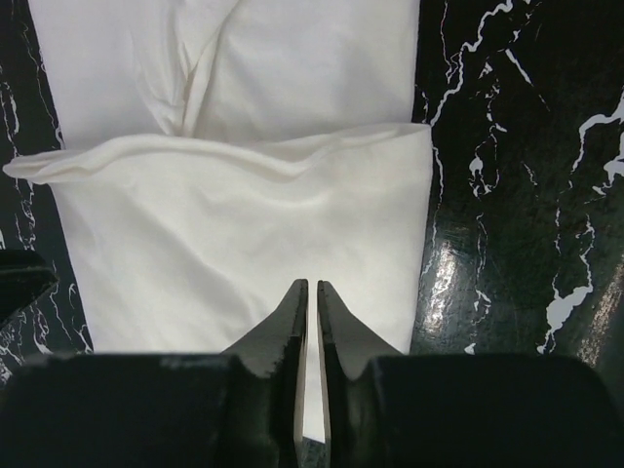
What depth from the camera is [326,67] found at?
0.18 m

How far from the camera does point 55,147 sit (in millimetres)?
271

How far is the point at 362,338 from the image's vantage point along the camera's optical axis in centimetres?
8.8

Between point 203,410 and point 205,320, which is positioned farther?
point 205,320

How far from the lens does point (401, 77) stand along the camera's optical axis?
178 mm

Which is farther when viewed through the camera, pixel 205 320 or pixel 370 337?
pixel 205 320

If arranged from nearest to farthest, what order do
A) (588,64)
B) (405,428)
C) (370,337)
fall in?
(405,428), (370,337), (588,64)

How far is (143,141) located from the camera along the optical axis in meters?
0.20

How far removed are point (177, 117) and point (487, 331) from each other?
20.5cm

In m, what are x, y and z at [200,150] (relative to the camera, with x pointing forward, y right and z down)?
(0.197, -0.060, -0.045)

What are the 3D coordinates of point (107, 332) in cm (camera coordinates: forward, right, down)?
(28.8, -15.8, 7.2)

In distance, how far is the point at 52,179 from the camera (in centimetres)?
23.2

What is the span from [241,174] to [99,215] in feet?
0.38

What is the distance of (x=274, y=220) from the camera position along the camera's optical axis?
0.21m

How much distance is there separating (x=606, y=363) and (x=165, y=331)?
0.26m

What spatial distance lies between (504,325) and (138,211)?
0.22m

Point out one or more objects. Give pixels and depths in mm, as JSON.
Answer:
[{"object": "white shirt", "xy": [245, 224], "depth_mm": 213}]

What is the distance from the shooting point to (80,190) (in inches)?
9.56
